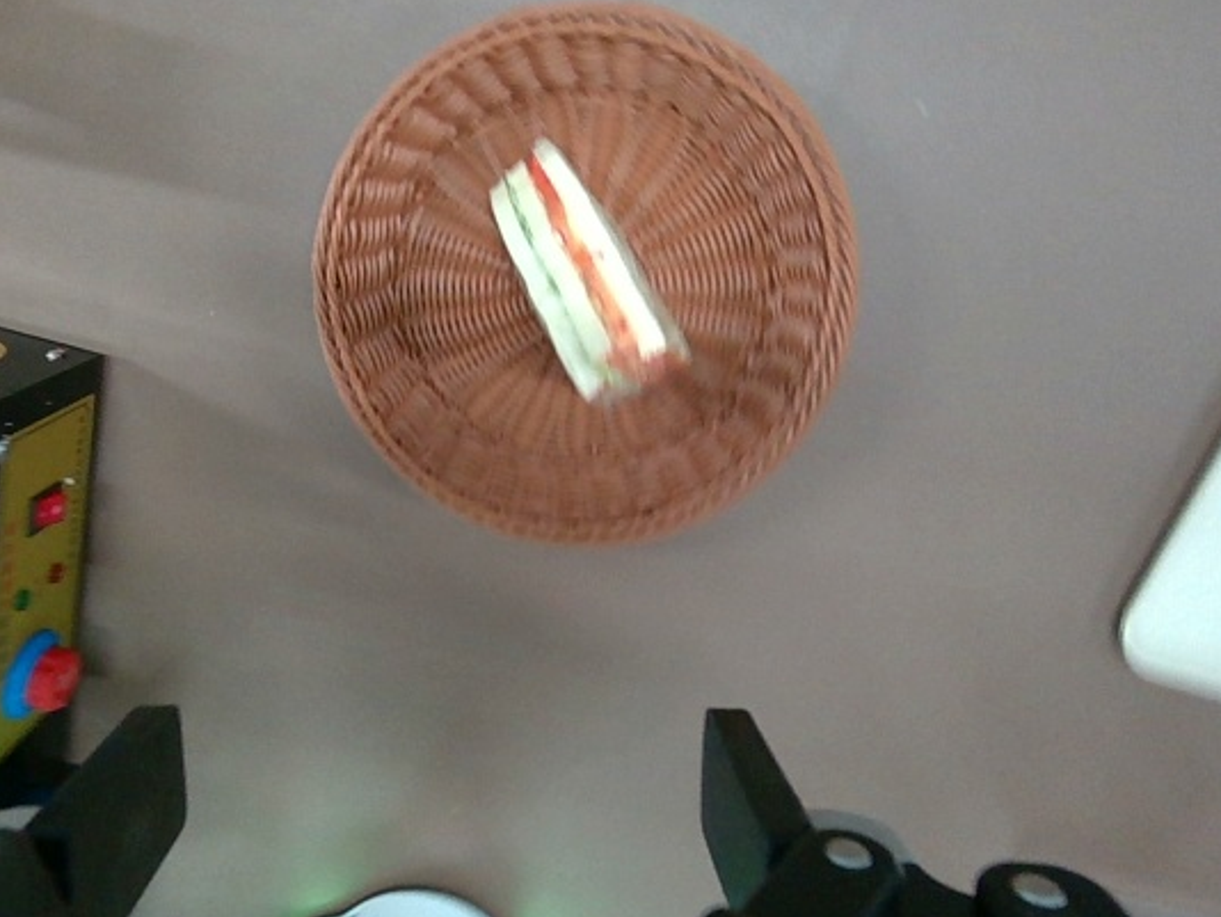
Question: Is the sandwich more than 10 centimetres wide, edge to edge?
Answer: Nope

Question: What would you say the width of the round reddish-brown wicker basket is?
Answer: 28.8 centimetres

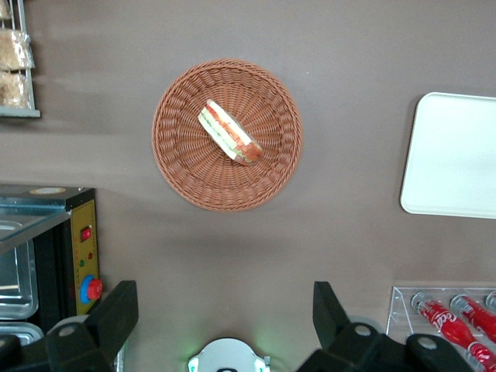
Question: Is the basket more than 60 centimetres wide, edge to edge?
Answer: Nope

